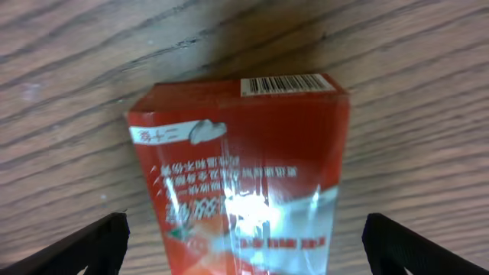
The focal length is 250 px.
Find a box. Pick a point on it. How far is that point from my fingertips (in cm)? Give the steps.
Where the fingertips would meet: pixel (241, 227), depth ~ 9.5 cm
Box: pixel (238, 140), depth ~ 8.0 cm
Ahead = object depth - fingertip depth = 8.0 - 9.5 = -1.5 cm
Right of the fingertips ~ -0.1 cm
Down from the fingertips ~ -3.4 cm
Distance = sqrt(ahead**2 + right**2 + down**2) = sqrt((-1.5)**2 + (-0.1)**2 + (-3.4)**2) = 3.7 cm
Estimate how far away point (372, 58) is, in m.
0.100
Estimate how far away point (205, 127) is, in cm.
7.8
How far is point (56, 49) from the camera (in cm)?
9.6
